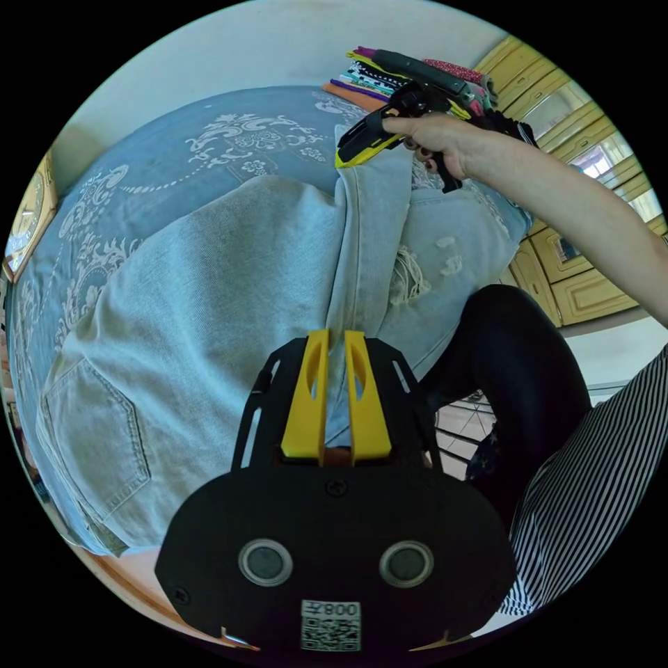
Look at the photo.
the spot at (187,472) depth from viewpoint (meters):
0.230
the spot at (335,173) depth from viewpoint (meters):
0.466
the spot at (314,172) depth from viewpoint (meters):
0.454
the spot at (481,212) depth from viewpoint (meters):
0.664
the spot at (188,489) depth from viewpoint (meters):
0.225
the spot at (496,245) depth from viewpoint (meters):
0.632
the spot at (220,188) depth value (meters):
0.375
